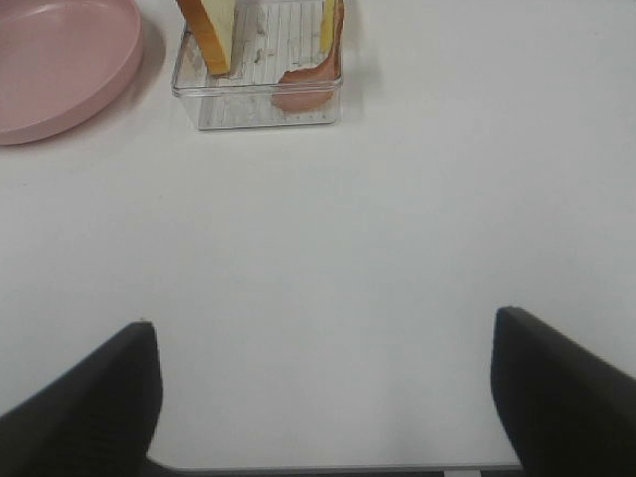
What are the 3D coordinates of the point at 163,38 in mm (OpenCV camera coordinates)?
(-148, -193, 519)

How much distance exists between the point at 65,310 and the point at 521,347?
0.335 meters

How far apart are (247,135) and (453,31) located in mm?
217

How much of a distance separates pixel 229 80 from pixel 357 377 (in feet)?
0.943

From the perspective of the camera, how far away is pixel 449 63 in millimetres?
471

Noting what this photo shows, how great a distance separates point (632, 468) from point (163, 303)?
0.326 meters

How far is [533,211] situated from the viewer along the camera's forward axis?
15.12 inches

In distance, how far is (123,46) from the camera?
499 millimetres

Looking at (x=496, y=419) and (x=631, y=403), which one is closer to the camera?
(x=631, y=403)

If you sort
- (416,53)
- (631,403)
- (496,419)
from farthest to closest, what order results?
(416,53), (496,419), (631,403)

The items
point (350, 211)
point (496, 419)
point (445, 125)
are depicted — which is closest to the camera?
point (496, 419)

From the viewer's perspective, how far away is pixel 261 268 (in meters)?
0.375

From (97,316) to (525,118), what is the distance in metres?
0.350

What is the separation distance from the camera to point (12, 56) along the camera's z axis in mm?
514

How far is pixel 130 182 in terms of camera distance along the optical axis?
0.424 meters

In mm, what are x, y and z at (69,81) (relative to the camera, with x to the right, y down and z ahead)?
(-225, -142, 489)

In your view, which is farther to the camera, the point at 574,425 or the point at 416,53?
the point at 416,53

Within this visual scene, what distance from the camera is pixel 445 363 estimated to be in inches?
13.09

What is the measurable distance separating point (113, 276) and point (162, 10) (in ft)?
0.999

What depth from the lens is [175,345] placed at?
350mm

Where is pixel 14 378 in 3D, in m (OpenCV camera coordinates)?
(-0.188, 0.087, 0.346)

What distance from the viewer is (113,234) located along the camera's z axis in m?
0.399

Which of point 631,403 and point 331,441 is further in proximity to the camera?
point 331,441
